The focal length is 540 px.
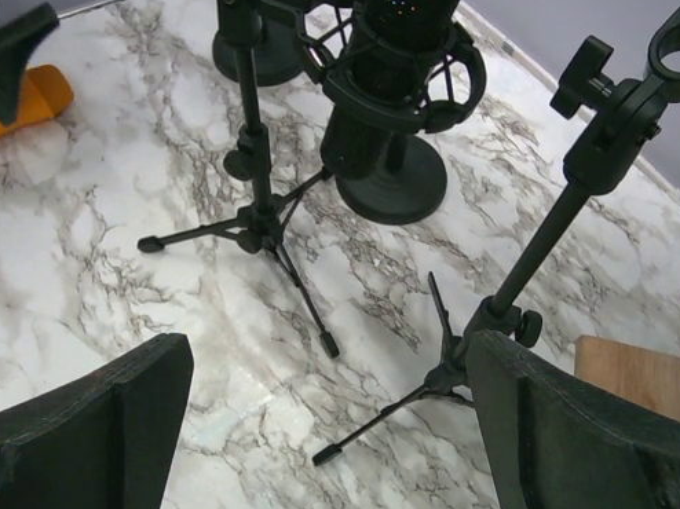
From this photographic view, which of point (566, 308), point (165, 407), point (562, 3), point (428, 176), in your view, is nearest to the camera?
point (165, 407)

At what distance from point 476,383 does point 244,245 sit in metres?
0.316

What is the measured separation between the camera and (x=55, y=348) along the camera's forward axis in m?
0.437

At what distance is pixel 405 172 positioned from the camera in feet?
1.720

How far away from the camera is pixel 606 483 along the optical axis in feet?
0.227

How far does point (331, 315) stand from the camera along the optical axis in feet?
1.521

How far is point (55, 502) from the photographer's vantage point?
0.263 ft

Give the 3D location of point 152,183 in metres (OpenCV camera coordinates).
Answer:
(-0.181, -0.068, 0.525)

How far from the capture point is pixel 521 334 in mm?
299

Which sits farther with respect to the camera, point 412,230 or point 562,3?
point 562,3

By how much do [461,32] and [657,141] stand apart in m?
0.389

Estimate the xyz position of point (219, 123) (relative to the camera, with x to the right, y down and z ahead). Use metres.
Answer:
(-0.125, -0.136, 0.569)

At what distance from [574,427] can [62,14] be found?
2.481 ft

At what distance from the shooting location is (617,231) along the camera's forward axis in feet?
1.722

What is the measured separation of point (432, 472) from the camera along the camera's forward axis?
40.0 cm

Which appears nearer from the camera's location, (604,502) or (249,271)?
(604,502)

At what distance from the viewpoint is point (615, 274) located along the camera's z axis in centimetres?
49.9

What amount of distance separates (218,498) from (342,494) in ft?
0.295

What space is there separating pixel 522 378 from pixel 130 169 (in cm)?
50.4

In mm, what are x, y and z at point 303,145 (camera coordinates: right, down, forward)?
(-37, -112, 560)

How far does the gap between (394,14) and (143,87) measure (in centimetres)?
42.6

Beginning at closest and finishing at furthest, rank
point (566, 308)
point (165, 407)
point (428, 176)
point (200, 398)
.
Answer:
point (165, 407) < point (200, 398) < point (566, 308) < point (428, 176)

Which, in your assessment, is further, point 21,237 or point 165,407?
point 21,237
